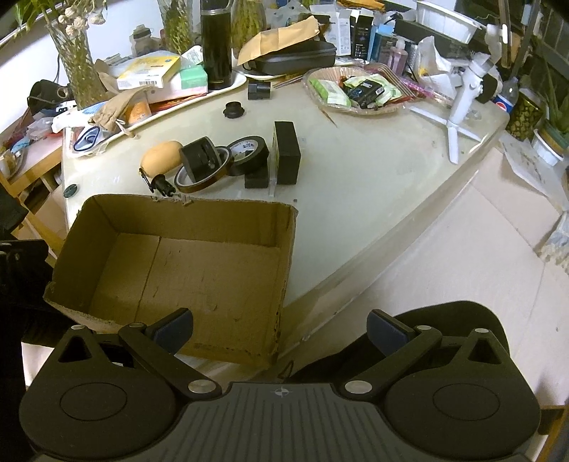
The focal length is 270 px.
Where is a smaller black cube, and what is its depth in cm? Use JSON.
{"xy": [256, 178], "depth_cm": 34.7}
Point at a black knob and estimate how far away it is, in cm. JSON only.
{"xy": [234, 109], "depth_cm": 44.5}
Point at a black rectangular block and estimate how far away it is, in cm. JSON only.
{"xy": [286, 153], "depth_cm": 31.8}
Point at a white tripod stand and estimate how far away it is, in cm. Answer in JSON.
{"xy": [462, 103], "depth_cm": 40.2}
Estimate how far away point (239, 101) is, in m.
0.495
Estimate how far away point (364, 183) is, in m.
0.376
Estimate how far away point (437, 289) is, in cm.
80.9
